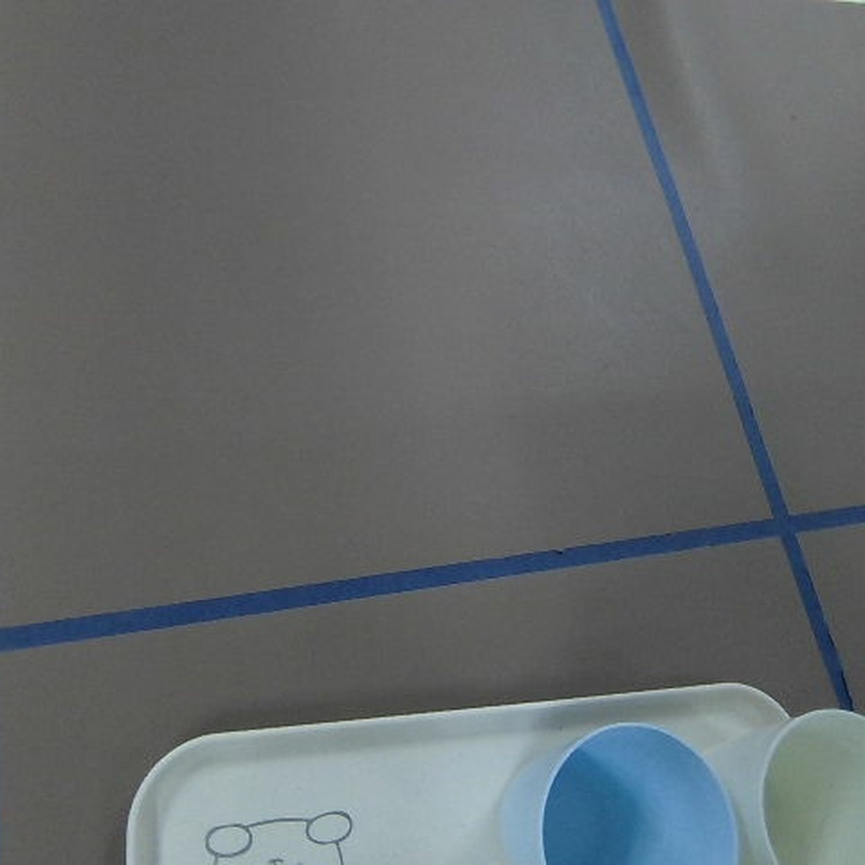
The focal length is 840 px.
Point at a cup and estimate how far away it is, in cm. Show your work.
Position in the image: (626, 797)
Edge pixels: (505, 793), (725, 793)
Size in pixels = 725 - 505 = 220 px
Real size ≈ 9.1 cm
Depth = focal length · real size / size in pixels = 840 · 9.1 / 220 = 34.7 cm
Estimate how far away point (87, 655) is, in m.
0.36
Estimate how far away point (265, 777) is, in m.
0.36
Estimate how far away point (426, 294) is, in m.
0.47
